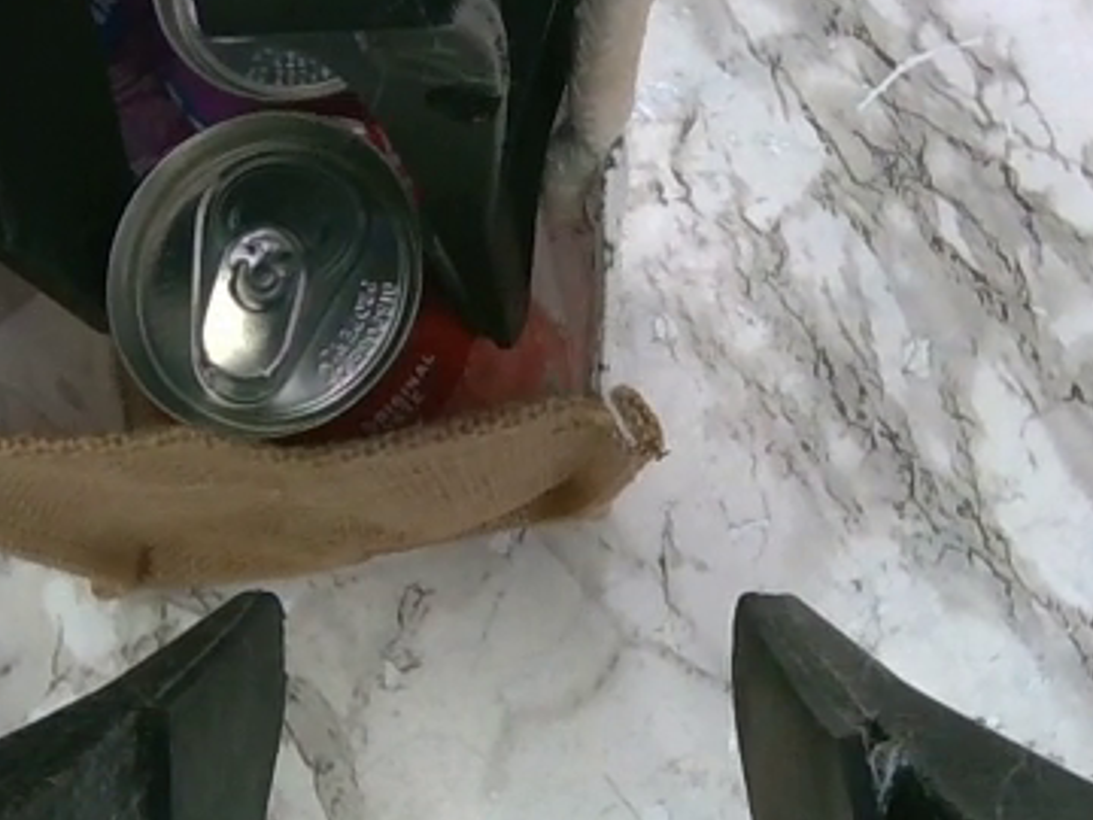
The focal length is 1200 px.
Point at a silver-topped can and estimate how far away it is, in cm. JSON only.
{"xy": [265, 277], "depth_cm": 19.2}
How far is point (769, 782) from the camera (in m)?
0.127
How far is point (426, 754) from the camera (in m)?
0.319
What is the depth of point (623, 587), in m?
0.321
